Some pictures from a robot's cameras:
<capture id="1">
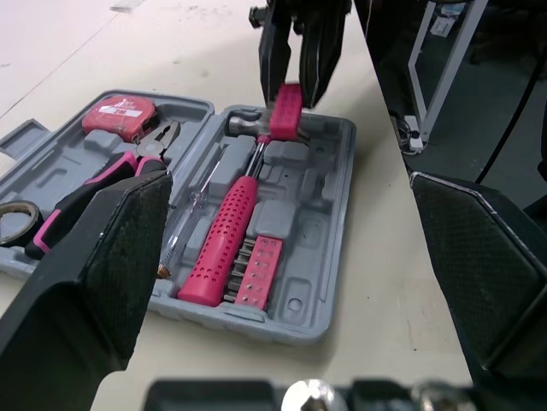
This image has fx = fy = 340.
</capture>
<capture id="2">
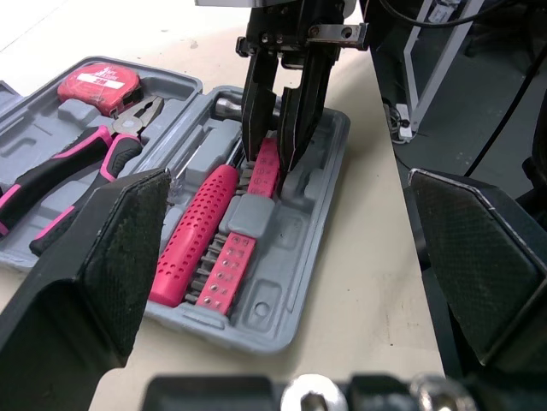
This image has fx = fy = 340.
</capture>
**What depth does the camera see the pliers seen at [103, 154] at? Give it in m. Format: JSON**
{"value_m": 0.233}

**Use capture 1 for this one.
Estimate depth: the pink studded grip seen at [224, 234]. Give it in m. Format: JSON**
{"value_m": 0.206}

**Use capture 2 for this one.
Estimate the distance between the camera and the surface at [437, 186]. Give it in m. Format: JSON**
{"value_m": 0.086}

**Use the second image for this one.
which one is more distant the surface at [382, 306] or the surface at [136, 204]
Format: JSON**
{"value": "surface at [382, 306]"}

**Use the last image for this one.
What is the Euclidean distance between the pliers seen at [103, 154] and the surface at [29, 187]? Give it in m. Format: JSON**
{"value_m": 0.050}

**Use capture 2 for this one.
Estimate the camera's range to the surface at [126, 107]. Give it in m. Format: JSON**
{"value_m": 0.261}

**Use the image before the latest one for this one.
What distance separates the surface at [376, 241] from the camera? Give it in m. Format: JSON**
{"value_m": 0.232}

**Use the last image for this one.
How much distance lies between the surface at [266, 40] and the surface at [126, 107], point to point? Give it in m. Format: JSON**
{"value_m": 0.126}

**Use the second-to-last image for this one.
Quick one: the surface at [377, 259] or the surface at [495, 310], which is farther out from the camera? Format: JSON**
{"value": "surface at [377, 259]"}

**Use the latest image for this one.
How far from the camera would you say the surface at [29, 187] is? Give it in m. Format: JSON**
{"value_m": 0.203}

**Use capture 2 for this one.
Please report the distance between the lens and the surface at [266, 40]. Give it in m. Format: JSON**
{"value_m": 0.208}

